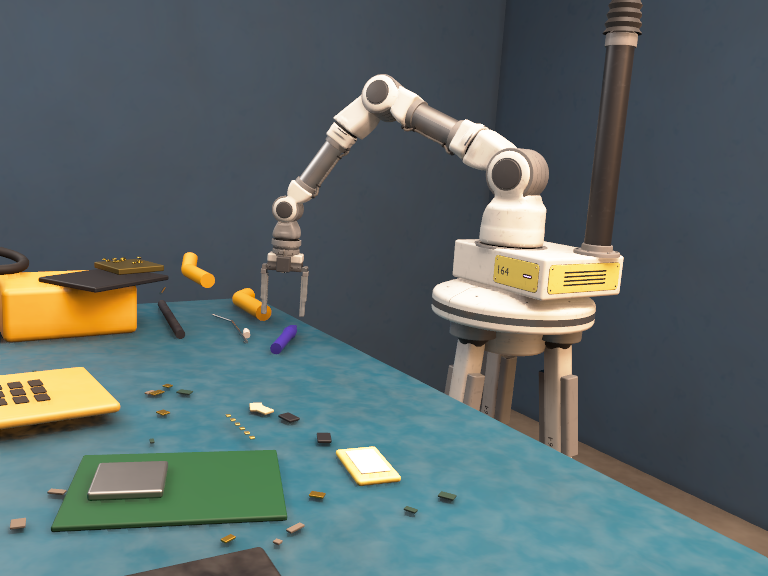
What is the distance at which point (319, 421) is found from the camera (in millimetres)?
1215

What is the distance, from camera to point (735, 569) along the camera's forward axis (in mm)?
840

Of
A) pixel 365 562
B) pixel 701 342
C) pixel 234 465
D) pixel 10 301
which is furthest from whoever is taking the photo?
pixel 701 342

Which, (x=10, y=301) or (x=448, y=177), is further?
(x=448, y=177)

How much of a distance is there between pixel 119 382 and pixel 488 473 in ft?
2.346

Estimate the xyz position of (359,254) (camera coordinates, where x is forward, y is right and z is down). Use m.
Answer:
(3.279, -0.111, -0.152)

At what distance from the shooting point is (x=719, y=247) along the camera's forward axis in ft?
8.514

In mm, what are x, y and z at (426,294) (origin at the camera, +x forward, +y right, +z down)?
(3530, 208, 32)

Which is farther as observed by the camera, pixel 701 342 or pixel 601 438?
pixel 601 438

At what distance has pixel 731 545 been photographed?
89.4 centimetres

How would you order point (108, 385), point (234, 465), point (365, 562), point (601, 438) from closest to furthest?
point (365, 562) < point (234, 465) < point (108, 385) < point (601, 438)

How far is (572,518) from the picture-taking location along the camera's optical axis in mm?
936

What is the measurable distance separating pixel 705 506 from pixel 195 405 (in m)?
2.143

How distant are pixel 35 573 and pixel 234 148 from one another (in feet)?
7.543

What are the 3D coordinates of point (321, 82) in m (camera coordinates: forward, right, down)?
(3.019, -0.262, -0.860)

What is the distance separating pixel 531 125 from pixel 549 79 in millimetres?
220

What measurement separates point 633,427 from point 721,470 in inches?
15.52

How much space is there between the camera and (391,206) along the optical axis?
3324mm

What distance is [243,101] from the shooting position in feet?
9.366

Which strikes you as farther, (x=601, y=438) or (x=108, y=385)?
(x=601, y=438)

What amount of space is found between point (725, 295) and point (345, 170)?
5.251 feet

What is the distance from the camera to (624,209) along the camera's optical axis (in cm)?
293.6

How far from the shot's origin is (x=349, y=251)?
3.248 metres
